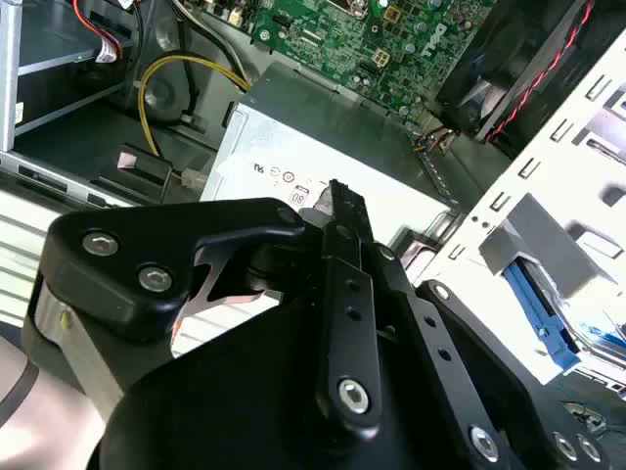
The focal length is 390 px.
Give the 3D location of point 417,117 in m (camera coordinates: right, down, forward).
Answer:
(0.091, -0.100, 0.335)

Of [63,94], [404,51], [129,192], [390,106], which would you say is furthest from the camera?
[390,106]

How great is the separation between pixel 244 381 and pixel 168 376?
13mm

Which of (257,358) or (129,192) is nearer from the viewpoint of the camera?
(257,358)

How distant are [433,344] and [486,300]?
1.383ft

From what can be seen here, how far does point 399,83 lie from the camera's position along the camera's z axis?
322 mm

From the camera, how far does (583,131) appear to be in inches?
12.95

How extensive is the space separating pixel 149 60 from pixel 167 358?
1.043 feet

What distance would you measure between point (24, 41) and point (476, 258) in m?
0.43

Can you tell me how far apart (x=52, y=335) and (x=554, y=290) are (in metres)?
0.39

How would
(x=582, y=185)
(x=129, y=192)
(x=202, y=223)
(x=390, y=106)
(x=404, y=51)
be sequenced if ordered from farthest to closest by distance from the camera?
(x=582, y=185)
(x=390, y=106)
(x=404, y=51)
(x=129, y=192)
(x=202, y=223)

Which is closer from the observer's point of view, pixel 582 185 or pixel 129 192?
pixel 129 192

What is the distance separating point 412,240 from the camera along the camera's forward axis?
0.23 m

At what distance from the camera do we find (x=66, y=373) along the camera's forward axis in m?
0.09

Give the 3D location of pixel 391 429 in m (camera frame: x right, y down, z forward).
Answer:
(0.015, 0.036, 0.071)

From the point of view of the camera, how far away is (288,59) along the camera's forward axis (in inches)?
12.76

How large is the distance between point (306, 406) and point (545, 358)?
56.6 cm

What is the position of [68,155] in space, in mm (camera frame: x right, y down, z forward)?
(-162, -51, 256)

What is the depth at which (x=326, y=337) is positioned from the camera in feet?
0.25

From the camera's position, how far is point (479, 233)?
0.22m

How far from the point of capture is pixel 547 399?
9.1 cm

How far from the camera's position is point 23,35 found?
226mm

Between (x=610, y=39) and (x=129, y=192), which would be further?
(x=129, y=192)
